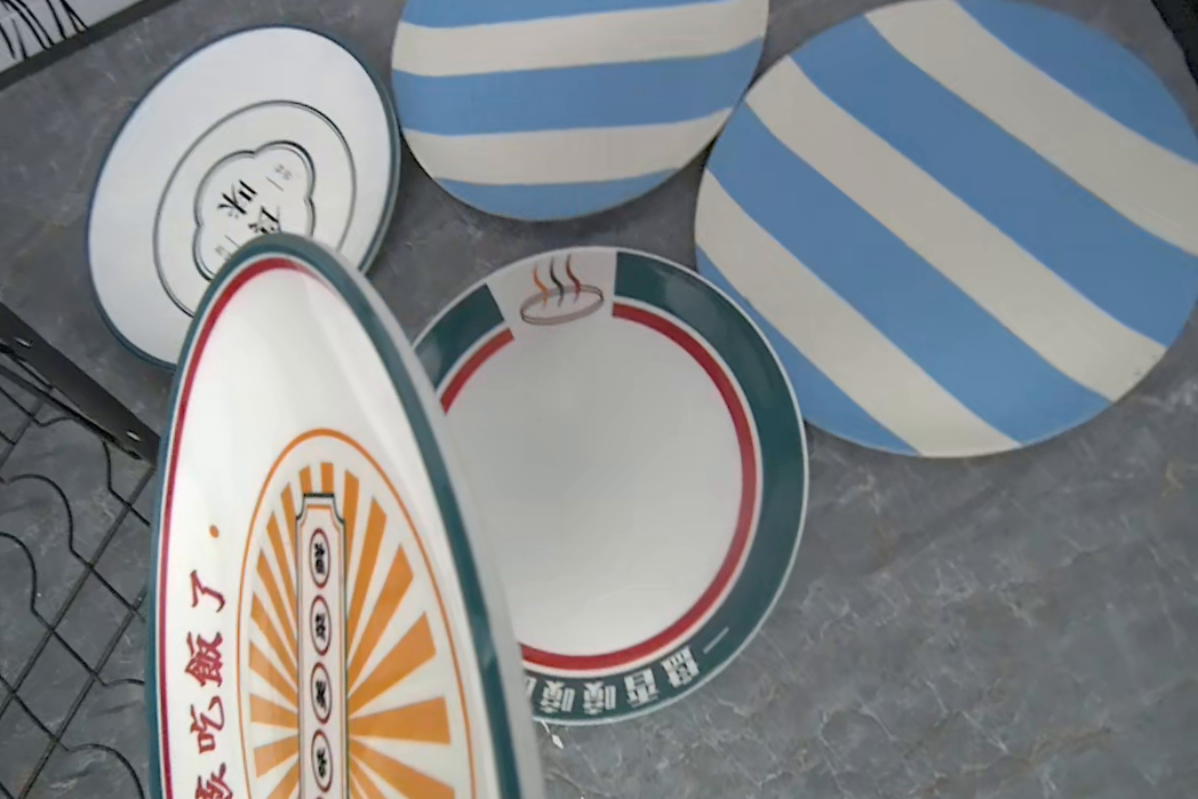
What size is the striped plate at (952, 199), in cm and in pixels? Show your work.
Real size ≈ 20.0 cm
Opposite edges: (830, 31), (1097, 411)
Apparent size = √((1097 − 830)² + (411 − 31)²) = 464 px
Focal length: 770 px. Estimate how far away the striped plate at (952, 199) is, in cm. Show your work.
Depth = focal length × real size / apparent size = 770 × 20.0 / 464 = 33.2 cm
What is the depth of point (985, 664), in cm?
30.6
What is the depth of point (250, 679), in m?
0.191
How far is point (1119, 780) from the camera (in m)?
0.287
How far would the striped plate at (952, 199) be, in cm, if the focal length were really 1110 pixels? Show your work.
Depth = focal length × real size / apparent size = 1110 × 20.0 / 464 = 47.8 cm
